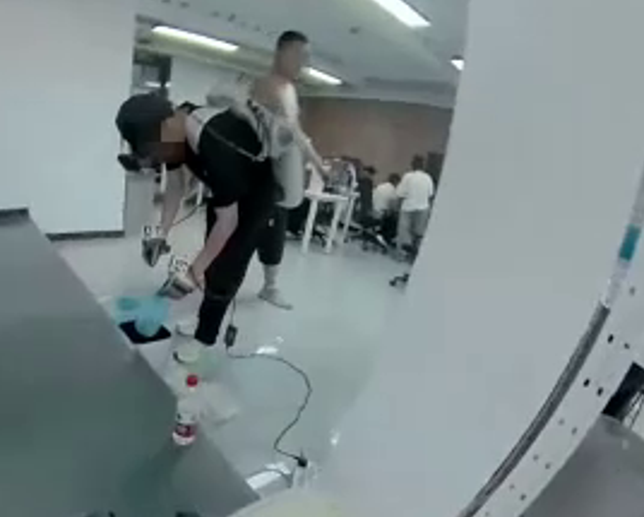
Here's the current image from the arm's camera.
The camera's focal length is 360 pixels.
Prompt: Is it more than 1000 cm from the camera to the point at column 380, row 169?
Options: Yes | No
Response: No

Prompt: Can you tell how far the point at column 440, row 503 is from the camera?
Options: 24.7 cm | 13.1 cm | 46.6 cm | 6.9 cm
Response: 46.6 cm

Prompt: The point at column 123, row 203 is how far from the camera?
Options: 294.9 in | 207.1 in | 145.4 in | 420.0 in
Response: 145.4 in

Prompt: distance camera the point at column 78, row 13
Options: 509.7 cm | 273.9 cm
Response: 273.9 cm

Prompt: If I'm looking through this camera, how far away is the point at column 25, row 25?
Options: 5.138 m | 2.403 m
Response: 2.403 m

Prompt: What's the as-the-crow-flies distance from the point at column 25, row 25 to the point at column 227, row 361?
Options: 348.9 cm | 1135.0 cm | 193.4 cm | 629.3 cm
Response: 348.9 cm

